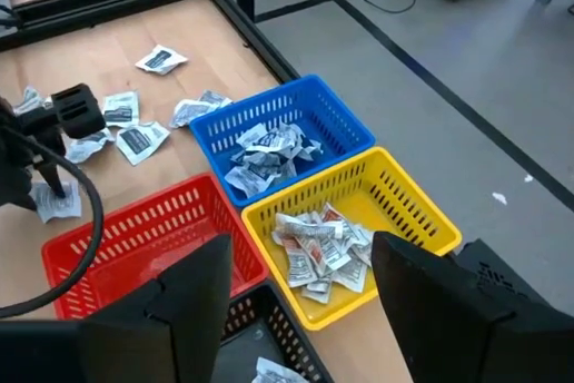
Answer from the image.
Question: quick one: in the image, would the red tray seen at (157, 228) go down or up to get to the black tray seen at (263, 333)?
Answer: down

Question: Which horizontal direction must the red tray seen at (157, 228) itself travel to be centred in the picture?
Answer: right

Question: With an aperture of 30 mm, is the gripper wide enough for the white packet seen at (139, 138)? (yes/no)
Answer: no

Question: To place the white packet at the black tray seen at (263, 333), would a person move it down or up in the picture?
Answer: down

Question: I need the black tray seen at (263, 333) at the red tray seen at (157, 228). Do I move it left or right in the picture?
Answer: left

Question: If the robot picked up the red tray seen at (157, 228), which horizontal direction would it need to carry it to reach the yellow tray seen at (367, 186)?
Answer: right

